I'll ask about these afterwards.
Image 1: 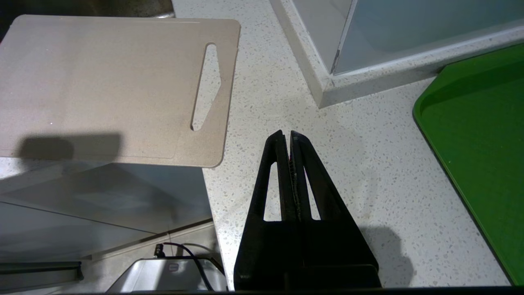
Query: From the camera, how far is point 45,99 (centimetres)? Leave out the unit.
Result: 37.6
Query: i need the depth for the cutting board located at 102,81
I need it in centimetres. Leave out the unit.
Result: 38.6
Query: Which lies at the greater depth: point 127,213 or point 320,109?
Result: point 127,213
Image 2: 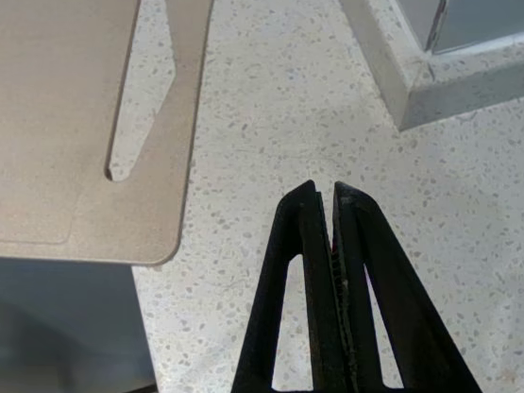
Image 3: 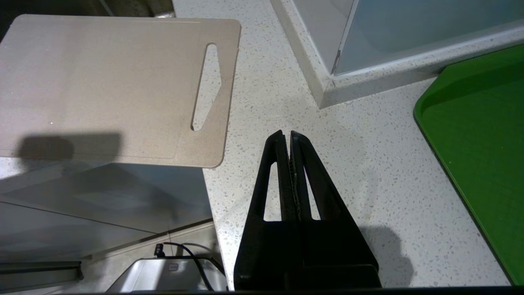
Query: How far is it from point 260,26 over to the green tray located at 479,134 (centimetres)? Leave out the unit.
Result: 35.4
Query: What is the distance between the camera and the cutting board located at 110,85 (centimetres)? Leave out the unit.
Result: 38.3
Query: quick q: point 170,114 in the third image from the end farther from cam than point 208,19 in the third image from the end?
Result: no
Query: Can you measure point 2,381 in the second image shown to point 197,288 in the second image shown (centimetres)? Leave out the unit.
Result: 55.6
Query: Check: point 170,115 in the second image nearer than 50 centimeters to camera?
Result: yes
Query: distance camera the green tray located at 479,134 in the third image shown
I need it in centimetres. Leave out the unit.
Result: 34.4
